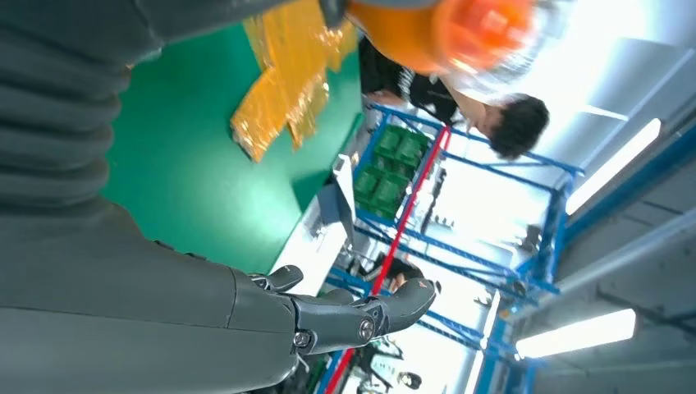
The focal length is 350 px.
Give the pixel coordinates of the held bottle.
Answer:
(444, 29)

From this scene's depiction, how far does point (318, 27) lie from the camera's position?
2.199 feet
